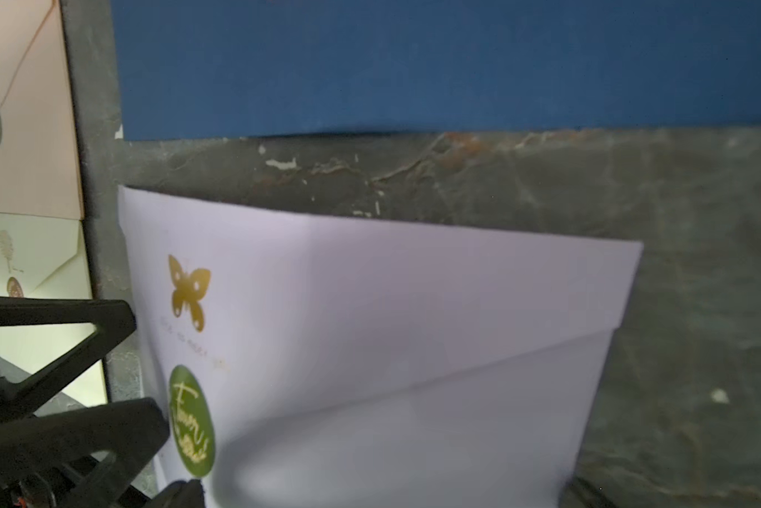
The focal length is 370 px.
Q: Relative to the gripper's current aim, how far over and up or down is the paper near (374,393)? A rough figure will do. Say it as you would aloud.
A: left zero centimetres and up one centimetre
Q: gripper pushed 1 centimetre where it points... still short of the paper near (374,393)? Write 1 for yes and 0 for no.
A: 1
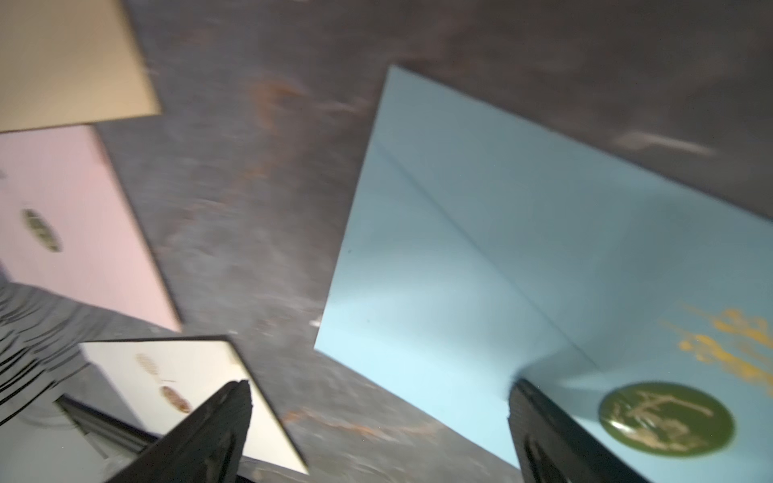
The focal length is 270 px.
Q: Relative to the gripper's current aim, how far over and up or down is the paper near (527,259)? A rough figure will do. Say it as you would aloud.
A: right four centimetres and up five centimetres
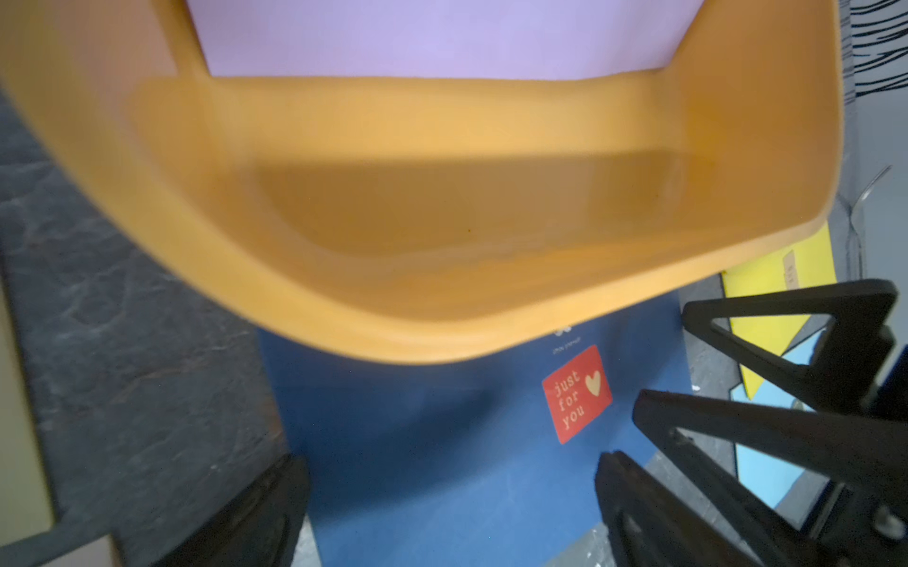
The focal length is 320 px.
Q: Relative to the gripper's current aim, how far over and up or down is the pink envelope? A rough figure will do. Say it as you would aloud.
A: right three centimetres and up eleven centimetres
